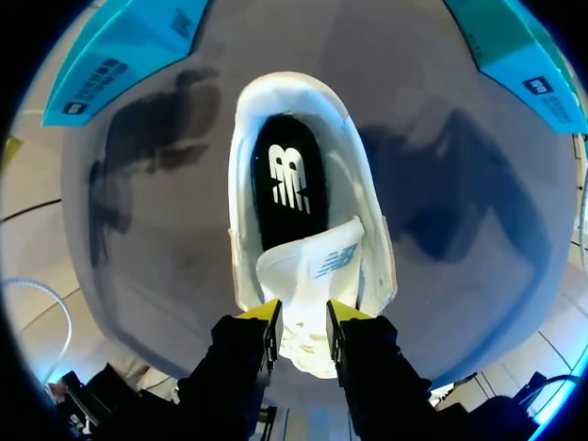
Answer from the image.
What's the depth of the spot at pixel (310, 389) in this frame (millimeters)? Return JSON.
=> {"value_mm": 261}
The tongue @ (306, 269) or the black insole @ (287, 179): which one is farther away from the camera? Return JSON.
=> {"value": "black insole"}
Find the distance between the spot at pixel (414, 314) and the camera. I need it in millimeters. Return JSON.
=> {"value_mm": 209}
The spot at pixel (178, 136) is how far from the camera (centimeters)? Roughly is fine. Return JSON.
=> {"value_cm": 20}
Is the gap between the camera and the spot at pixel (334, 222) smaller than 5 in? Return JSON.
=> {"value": false}
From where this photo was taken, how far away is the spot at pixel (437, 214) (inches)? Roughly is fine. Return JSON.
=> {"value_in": 7}
